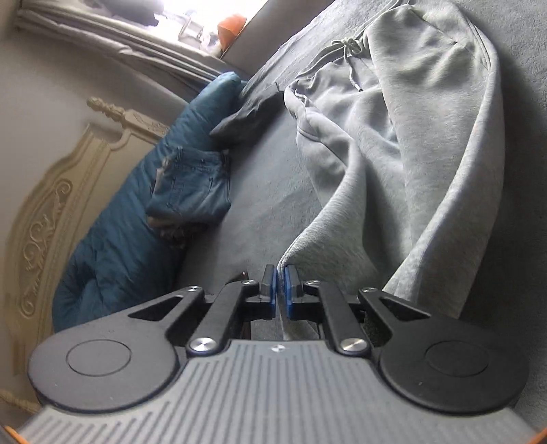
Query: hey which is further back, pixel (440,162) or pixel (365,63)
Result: Pixel (365,63) is deeper.
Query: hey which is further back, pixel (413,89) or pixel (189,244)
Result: Pixel (189,244) is deeper.
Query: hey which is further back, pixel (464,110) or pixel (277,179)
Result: Pixel (277,179) is deeper.
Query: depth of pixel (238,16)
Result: Somewhere near 142.5cm.
